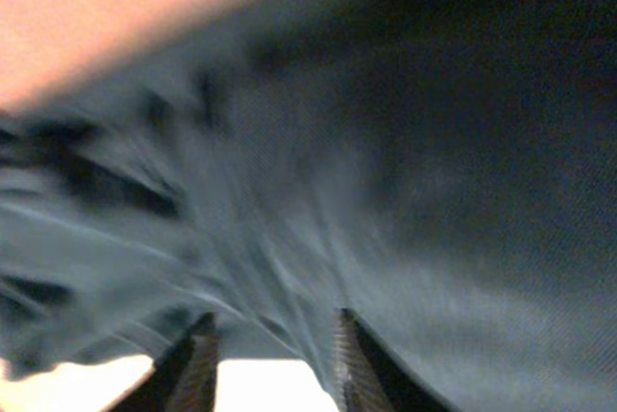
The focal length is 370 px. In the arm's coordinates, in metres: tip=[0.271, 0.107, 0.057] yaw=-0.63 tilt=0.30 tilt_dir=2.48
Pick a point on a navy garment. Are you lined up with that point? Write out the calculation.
Navy garment: at (329, 161)
Spot straight below the gripper: (326, 218)
Error right in the picture ≈ 0.000 m
Error up in the picture ≈ 0.025 m
Picture right, in the arm's axes = (cos(yaw), sin(yaw)) = (cos(-0.63), sin(-0.63)) = (0.808, -0.589)
Picture up, in the arm's axes = (-sin(yaw), cos(yaw)) = (0.589, 0.808)
Move = error right × picture right + error up × picture up = 0.000 × (0.808, -0.589) + 0.025 × (0.589, 0.808) = (0.015, 0.020) m
Target = tip + move = (0.271, 0.107) + (0.015, 0.020) = (0.286, 0.127) m
Length of the move = √(0.015² + 0.020²) = 0.025 m
Lined up (within 0.02 m)? 0.025 ≥ 0.02, so no
